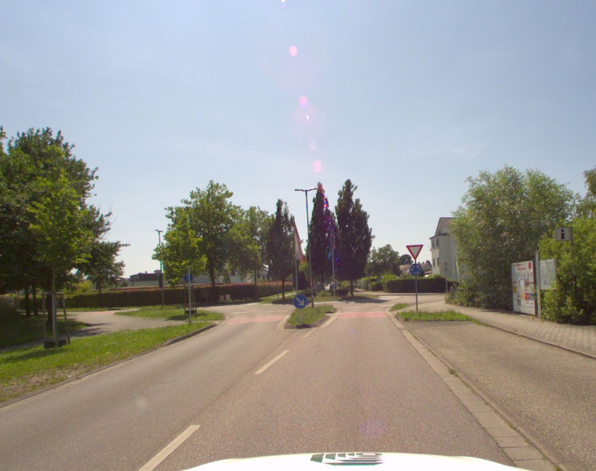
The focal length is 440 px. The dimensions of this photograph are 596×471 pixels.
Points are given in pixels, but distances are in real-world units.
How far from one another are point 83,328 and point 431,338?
22973 millimetres

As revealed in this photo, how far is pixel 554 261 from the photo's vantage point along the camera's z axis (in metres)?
13.5

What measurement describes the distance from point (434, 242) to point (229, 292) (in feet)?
106

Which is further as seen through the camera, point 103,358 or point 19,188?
point 19,188

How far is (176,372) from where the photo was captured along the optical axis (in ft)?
28.7

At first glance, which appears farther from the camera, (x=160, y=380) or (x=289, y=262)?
(x=289, y=262)

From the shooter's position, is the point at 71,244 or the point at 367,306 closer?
the point at 71,244

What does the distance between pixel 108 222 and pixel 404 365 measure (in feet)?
90.1

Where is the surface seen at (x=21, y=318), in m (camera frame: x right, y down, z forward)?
(-21.43, 6.56, 36.12)

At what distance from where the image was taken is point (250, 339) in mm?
14082

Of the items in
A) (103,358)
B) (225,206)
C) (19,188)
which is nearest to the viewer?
(103,358)

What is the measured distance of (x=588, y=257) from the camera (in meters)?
12.6

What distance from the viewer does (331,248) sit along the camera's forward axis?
1653 inches

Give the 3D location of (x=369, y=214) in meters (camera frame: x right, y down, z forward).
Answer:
(7.24, -1.96, 43.49)

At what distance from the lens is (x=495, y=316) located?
16225mm

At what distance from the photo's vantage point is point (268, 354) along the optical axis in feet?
33.3

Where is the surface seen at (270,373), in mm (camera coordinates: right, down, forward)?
(-474, 2488, 7799)

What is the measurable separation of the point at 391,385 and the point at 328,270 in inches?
1716

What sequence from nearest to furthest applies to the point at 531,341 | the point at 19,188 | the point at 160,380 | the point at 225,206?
the point at 160,380 < the point at 531,341 < the point at 19,188 < the point at 225,206

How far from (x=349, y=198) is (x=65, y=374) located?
35981 millimetres

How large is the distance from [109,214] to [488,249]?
81.7 feet

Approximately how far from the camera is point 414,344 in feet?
36.4

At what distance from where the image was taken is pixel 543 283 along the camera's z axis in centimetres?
1434
